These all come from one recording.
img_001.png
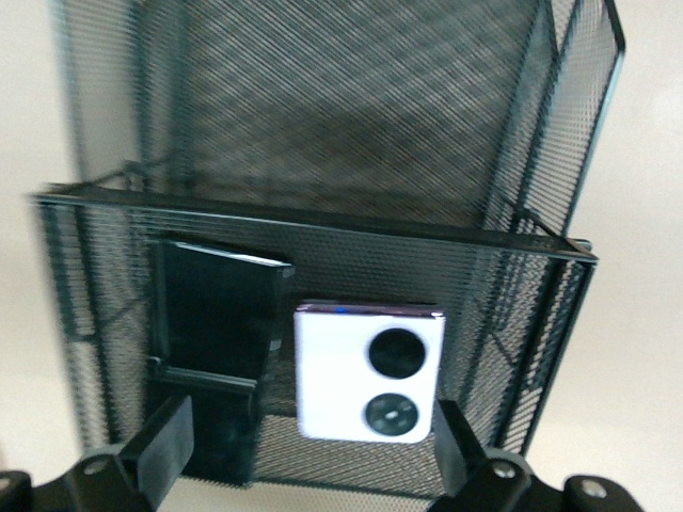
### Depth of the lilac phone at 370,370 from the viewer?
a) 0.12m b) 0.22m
b

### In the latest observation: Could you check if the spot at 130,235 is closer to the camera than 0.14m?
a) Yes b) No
b

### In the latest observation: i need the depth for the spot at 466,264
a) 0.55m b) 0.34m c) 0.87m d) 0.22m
b

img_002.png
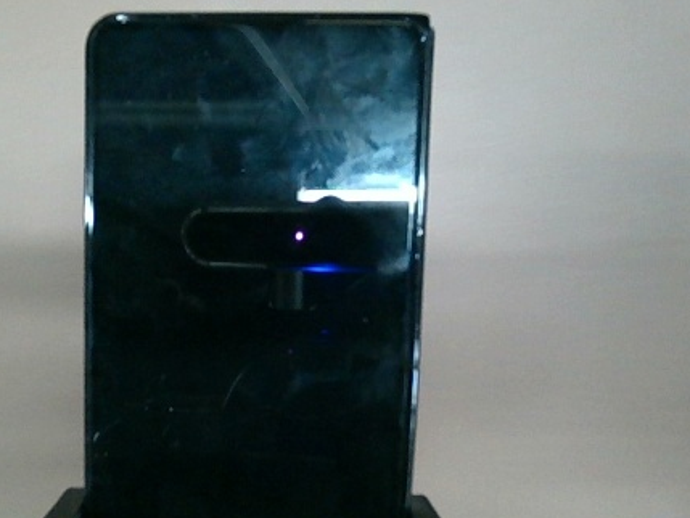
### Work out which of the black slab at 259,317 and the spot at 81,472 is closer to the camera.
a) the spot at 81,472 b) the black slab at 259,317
b

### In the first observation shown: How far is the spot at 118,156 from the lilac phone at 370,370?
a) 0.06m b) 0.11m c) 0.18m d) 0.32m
c

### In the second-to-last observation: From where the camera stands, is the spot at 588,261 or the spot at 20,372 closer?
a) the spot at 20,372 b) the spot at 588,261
b

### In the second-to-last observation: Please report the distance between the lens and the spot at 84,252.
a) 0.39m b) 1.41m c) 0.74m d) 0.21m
d

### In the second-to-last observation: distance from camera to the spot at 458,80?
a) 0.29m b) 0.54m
a

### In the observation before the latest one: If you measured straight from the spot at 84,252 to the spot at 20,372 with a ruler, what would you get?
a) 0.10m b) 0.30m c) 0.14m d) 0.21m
b

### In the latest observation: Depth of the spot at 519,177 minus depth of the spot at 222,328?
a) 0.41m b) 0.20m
b

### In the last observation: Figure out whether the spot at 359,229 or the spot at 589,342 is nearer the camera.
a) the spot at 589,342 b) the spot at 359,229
b

